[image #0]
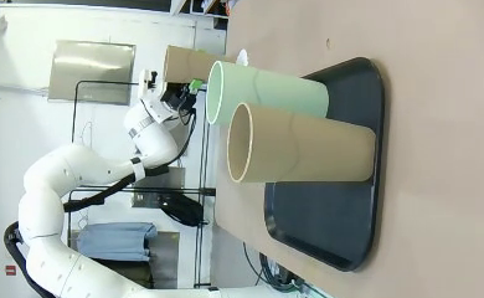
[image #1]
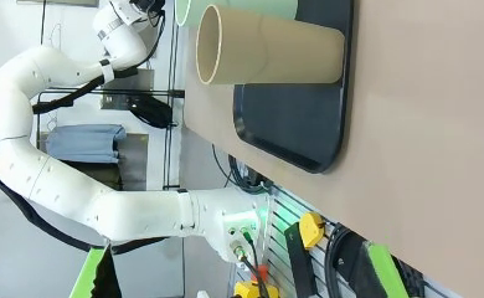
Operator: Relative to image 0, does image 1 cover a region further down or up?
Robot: down
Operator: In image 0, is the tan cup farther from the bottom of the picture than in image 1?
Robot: no
